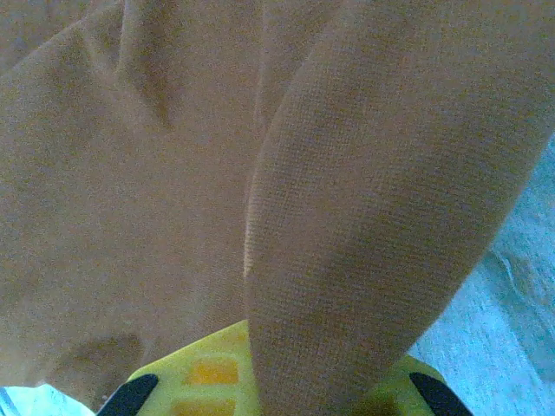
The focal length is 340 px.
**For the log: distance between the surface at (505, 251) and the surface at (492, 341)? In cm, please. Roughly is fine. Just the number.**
5

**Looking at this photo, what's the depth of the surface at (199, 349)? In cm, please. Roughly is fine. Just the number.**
7

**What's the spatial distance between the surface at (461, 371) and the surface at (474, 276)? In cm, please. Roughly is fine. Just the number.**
6

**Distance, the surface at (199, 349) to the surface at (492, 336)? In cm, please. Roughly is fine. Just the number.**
19

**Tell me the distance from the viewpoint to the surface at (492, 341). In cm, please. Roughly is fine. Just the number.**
19

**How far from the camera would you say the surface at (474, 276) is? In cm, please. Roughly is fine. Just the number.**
20

